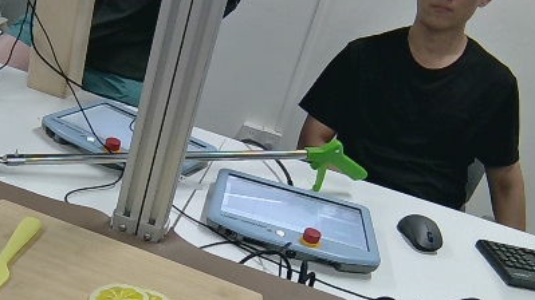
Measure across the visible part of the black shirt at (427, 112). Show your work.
True size ≈ 43.6 cm
Edges: (360, 39), (471, 160)
Apparent size = √((471 − 360)² + (160 − 39)²) = 164 px
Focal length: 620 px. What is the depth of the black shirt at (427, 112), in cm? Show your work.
Distance = focal length × true size ÷ apparent size = 620 × 43.6 ÷ 164 = 164.8 cm
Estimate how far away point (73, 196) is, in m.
1.03
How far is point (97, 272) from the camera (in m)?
0.66
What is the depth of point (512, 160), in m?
1.60
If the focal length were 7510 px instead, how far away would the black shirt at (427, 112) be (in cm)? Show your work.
Distance = focal length × true size ÷ apparent size = 7510 × 43.6 ÷ 164 = 1996.6 cm
